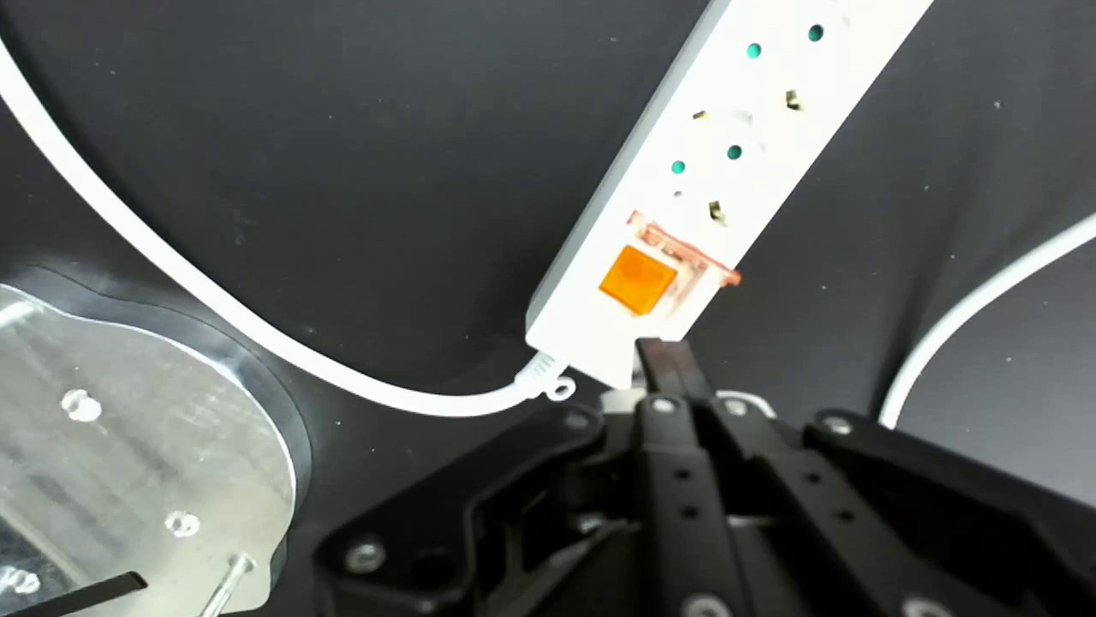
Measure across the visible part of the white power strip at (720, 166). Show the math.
Actual size ≈ 5.5 cm
Edges: (644, 112), (779, 207)
Size in the image = √((779 - 644)² + (207 - 112)²) = 165 px
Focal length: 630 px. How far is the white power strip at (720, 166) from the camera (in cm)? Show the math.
Distance = focal length × actual size / size in the image = 630 × 5.5 / 165 = 21.0 cm
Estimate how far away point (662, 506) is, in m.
0.090
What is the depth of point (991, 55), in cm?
21.6
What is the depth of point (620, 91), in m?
0.225
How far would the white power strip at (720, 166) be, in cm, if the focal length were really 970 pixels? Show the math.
Distance = focal length × actual size / size in the image = 970 × 5.5 / 165 = 32.3 cm
